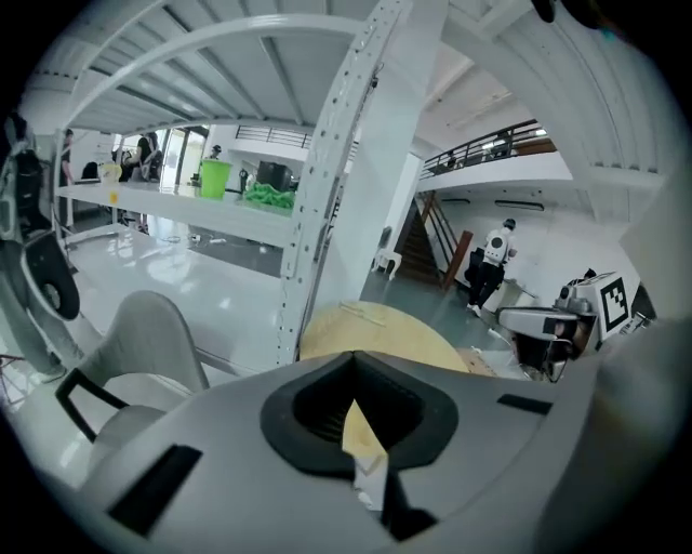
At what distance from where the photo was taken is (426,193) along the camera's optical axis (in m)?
5.06

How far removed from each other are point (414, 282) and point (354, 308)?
2654 millimetres

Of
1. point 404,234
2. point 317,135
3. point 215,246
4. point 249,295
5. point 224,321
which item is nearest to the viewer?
point 317,135

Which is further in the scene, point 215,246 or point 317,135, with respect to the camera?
point 215,246

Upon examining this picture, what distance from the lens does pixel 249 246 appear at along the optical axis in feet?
7.11

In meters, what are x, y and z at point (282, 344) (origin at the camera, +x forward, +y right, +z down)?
(0.347, -0.152, 0.166)

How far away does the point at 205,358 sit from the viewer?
1.225 ft

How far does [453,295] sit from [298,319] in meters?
3.63

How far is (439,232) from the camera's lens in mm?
4304

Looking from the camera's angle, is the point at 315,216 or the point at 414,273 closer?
the point at 315,216

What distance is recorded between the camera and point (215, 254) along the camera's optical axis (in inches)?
63.45

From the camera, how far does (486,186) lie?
2808 mm

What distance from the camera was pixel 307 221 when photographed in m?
0.26

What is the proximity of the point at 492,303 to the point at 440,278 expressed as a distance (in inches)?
53.47

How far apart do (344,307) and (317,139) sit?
559 mm

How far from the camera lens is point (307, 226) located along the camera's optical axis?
26.2 centimetres

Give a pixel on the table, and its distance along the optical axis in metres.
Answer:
(369, 327), 0.580 metres

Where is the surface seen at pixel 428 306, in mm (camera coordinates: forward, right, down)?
(2224, 1175, 491)
